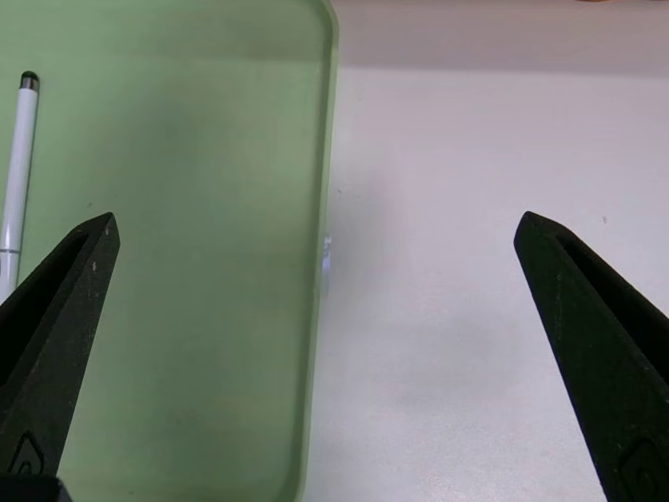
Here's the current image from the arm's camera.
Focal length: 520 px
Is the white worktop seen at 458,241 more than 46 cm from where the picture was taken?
No.
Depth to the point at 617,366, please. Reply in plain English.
Seen from the camera, the point at 617,366 lies at a depth of 9.3 cm.
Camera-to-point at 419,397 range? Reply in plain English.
In camera coordinates, the point at 419,397 has a depth of 24.3 cm.
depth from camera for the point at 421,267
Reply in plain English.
Relative to the camera, the point at 421,267 sits at a depth of 25.6 cm.
